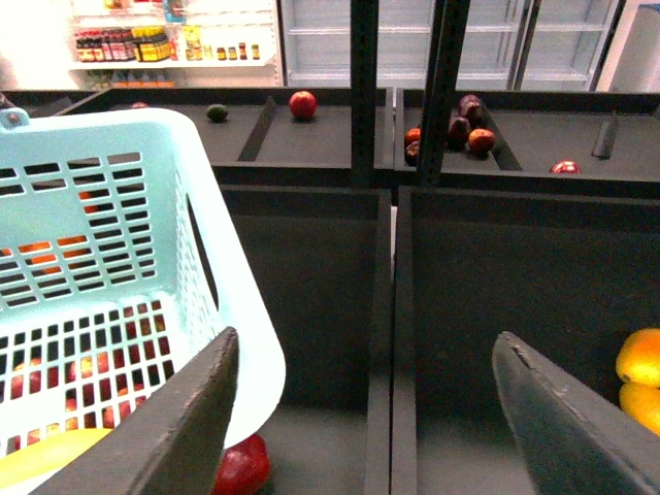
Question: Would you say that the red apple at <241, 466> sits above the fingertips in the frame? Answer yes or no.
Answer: no

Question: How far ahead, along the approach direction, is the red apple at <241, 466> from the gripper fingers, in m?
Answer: 0.187 meters

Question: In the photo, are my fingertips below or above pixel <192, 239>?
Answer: below

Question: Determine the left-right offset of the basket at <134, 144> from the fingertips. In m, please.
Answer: 0.169 meters to the left

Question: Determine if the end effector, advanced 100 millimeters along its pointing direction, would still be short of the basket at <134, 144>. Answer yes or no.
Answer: yes

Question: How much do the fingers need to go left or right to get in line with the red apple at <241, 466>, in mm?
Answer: 103 millimeters to the left

